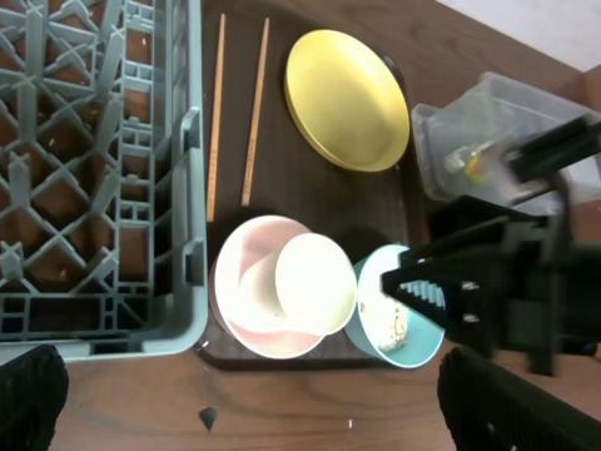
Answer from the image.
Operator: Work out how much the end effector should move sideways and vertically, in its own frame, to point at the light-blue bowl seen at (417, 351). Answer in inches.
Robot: right: 7.0 inches / down: 9.2 inches
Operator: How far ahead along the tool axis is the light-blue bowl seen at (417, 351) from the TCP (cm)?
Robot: 25.3 centimeters
